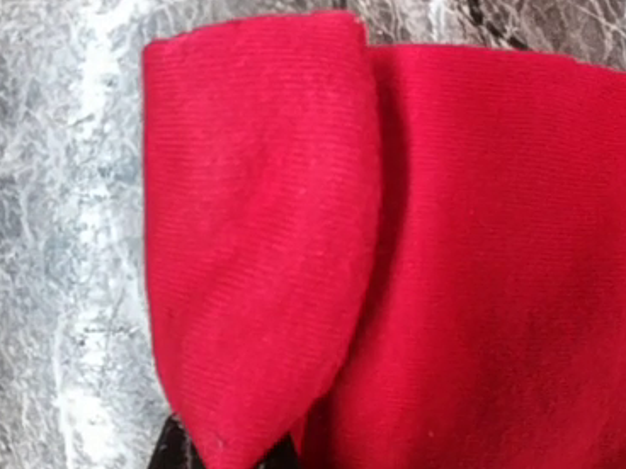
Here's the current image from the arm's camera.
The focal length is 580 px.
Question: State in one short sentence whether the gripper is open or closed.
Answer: The gripper looks closed on the fabric, with its dark tips close together at the bottom edge.

Question: Which sits closer to the camera, point (135, 459) or point (153, 46), in this frame? Use a full sentence.
Answer: Between point (135, 459) and point (153, 46), the one more in the foreground is point (153, 46).

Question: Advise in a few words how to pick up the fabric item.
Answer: Pinch a fold and lift gently.

Question: Let me check the distance from point (620, 315) to point (101, 133). Measure in metres. Use a full sentence.
Answer: The 3D distance between point (620, 315) and point (101, 133) comes to 0.092 meters.

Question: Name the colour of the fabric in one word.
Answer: Red

Question: Please report the distance between the lens and point (434, 260). Measure in metres. Use a full sentence.
Answer: From the lens, point (434, 260) is about 0.085 meters away.

